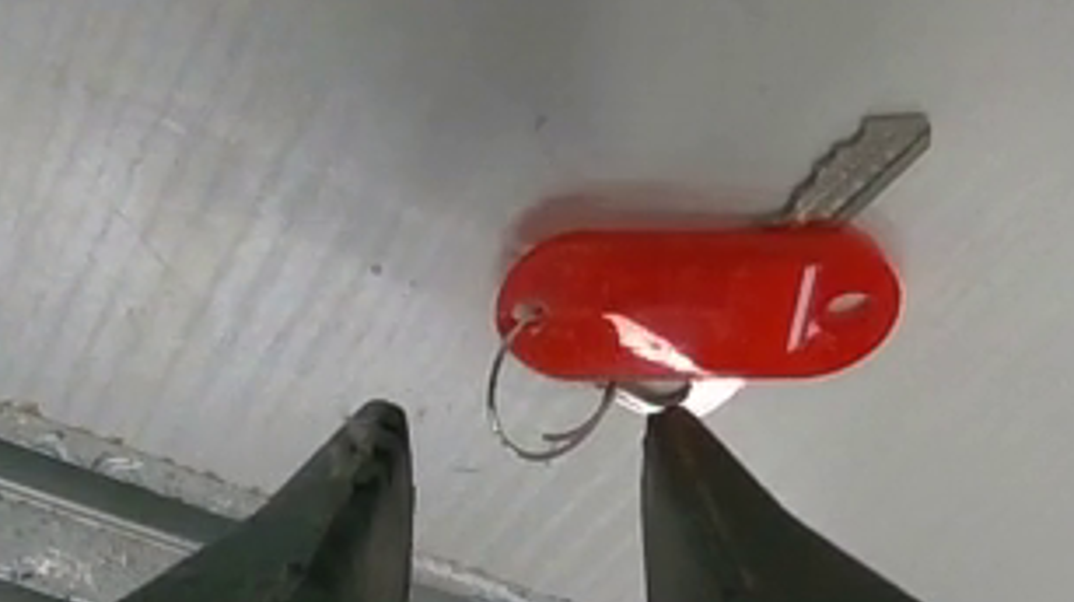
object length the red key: 4.9 cm
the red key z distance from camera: 16.1 cm
